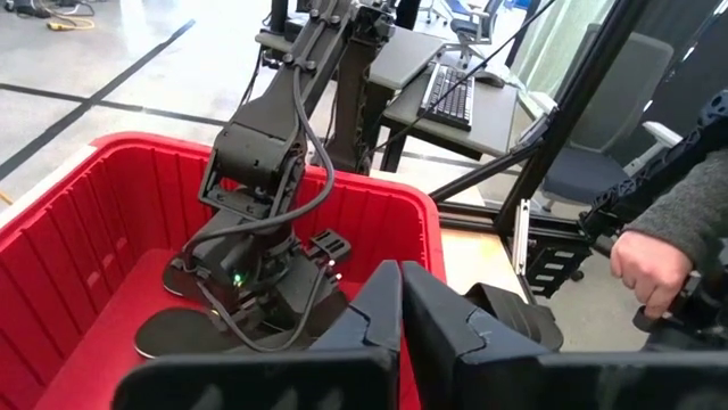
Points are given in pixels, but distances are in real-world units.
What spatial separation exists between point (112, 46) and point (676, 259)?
390.3 cm

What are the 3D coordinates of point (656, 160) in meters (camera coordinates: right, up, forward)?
(0.550, 0.093, 0.691)

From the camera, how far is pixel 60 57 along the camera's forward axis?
2.747 m

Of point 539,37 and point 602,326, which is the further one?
point 539,37

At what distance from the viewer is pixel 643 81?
1.825 m

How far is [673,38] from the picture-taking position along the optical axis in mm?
2531

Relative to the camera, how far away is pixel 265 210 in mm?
331

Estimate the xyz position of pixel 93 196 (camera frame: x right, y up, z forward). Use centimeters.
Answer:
(-32.5, 1.5, 43.4)

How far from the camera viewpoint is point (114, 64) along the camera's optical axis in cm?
283.6

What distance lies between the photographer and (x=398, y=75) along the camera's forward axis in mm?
1052

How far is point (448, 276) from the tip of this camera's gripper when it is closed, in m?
0.608

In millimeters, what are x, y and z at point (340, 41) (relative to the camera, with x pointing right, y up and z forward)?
(-28, 178, 390)

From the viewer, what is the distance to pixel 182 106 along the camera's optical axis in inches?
101.92

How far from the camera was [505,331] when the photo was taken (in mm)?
65

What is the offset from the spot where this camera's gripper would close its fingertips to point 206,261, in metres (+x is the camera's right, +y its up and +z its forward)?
(-0.142, -0.024, 0.193)

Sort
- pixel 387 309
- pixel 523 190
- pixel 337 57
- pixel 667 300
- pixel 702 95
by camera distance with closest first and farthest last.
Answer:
1. pixel 387 309
2. pixel 337 57
3. pixel 667 300
4. pixel 523 190
5. pixel 702 95

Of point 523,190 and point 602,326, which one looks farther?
point 602,326

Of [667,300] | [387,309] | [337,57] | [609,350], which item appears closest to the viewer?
[387,309]

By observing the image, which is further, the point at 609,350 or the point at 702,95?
the point at 702,95

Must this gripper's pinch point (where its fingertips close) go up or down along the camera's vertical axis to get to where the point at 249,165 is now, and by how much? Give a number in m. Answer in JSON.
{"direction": "up", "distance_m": 0.057}

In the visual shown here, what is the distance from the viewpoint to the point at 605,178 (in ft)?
6.106

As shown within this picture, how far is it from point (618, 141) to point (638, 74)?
1.169ft

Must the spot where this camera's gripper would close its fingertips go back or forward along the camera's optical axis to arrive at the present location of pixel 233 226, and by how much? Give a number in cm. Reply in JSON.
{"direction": "forward", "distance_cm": 20.4}

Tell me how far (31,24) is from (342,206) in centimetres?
404.7

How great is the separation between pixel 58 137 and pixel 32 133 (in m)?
0.131

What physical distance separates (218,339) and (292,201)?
0.233 m

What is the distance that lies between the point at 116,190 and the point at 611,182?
207.2 cm
